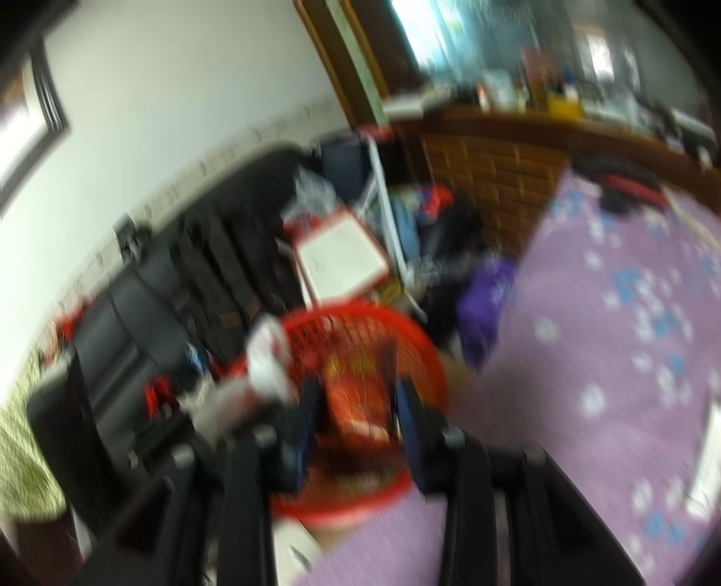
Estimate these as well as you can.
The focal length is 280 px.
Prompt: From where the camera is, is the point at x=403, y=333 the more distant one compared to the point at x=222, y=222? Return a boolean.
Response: false

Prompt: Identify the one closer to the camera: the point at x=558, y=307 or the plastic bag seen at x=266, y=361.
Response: the plastic bag seen at x=266, y=361

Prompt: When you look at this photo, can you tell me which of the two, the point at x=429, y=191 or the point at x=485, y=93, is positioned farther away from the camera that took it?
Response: the point at x=429, y=191

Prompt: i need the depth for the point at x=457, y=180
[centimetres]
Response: 88.6 cm

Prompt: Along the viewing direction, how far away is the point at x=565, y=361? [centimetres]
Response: 18.8 cm

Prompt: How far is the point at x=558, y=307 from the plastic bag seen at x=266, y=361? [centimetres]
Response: 27.0 cm

